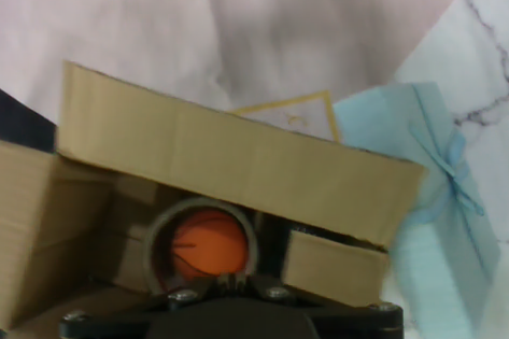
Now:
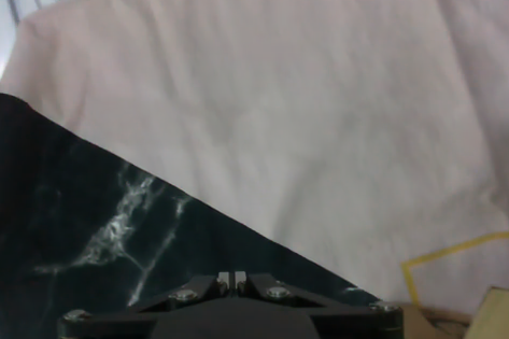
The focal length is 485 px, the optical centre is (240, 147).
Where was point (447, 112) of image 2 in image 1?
[188, 4]
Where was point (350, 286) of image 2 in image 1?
hidden
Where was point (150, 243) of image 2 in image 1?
out of view
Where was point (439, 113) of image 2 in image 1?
[182, 4]
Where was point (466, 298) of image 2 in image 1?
hidden
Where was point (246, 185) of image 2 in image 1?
[8, 55]
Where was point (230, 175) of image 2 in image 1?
out of view
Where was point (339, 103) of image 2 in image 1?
out of view
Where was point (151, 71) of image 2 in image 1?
out of view
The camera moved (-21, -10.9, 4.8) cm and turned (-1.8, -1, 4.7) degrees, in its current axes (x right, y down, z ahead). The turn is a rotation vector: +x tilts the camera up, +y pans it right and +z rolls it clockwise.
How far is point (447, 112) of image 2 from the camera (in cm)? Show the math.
In image 1: (188, 4)
Lens distortion: small
With the camera's turn undone = (188, 4) rotated by (1.8, 1, -4.7) degrees = (184, -8)
Disparity in x = 184 - 447 = -263 px
Pixels from centre = 184 - 240 = -56 px
Depth = (focal length * move right - pixels from centre * move ahead) / disparity = (485 * (-21) - (-56) * 4.8) / (-263) = (-10185 - (-268.8)) / (-263) = -9916.2 / (-263) = 37.7 cm
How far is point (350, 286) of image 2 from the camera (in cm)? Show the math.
In image 1: hidden, so can't triangulate
Depth by eye ~ 38.3 cm
